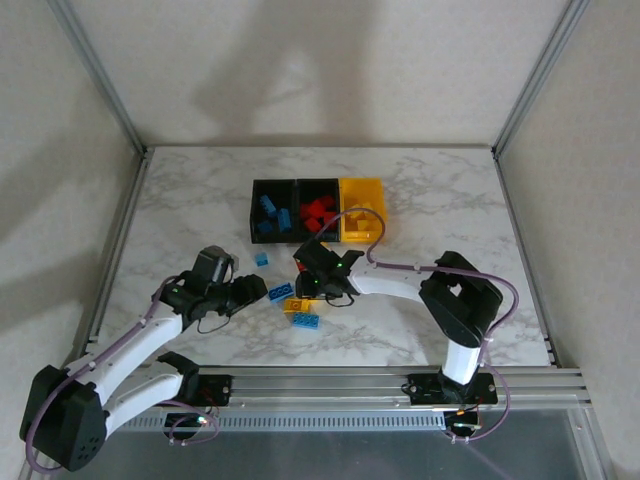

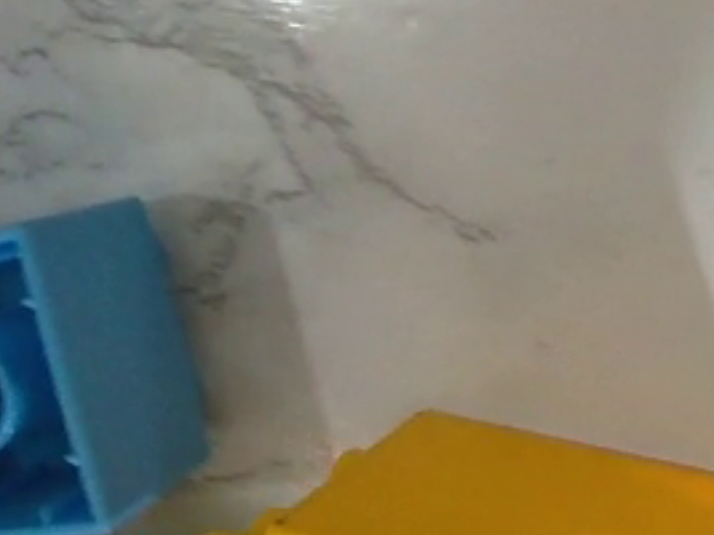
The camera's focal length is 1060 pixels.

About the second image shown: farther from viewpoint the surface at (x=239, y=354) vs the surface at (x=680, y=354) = the surface at (x=239, y=354)
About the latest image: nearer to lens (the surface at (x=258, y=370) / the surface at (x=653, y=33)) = the surface at (x=653, y=33)
